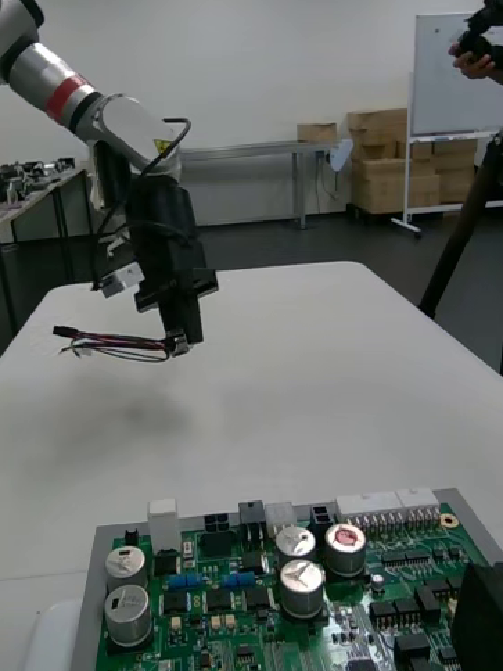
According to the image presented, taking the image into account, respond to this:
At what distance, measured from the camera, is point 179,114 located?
4.54 metres

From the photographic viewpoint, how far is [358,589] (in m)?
0.24

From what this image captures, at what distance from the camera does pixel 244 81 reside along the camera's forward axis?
4.55m

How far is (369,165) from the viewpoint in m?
4.61

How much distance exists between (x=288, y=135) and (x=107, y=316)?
13.582 feet

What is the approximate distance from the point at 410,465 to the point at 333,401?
14.9cm

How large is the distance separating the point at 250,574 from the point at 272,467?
1.048ft

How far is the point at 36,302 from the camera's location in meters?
3.30

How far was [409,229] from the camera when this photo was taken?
4499 millimetres

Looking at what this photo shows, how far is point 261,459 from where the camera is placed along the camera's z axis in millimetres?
580

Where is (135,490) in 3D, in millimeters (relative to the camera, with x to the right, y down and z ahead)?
(-115, 152, 536)

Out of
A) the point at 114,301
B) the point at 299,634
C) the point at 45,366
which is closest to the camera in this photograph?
the point at 299,634

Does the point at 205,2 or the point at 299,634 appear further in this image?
the point at 205,2

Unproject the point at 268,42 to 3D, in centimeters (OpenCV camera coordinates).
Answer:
(14.0, -246.8, 448.1)

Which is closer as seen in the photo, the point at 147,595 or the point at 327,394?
the point at 147,595

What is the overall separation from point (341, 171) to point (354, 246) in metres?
1.08

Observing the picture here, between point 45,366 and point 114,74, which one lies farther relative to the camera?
point 114,74

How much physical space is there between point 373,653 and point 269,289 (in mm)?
949

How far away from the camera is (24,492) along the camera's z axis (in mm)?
536

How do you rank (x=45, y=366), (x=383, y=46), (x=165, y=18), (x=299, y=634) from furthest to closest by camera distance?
(x=383, y=46), (x=165, y=18), (x=45, y=366), (x=299, y=634)

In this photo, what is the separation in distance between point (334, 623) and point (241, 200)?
15.978 feet

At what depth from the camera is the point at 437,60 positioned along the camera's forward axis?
4182 mm

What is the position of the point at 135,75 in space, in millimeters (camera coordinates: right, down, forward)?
(-971, -2171, 4404)
